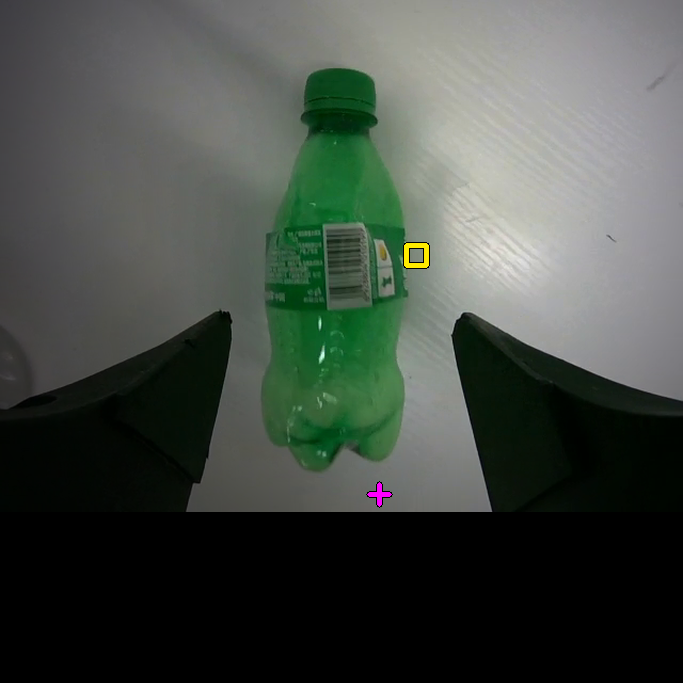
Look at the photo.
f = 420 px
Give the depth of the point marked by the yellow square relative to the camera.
20.6 centimeters
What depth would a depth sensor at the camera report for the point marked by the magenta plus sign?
24.3 centimeters
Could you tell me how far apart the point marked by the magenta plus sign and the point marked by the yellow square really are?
14.4 centimeters
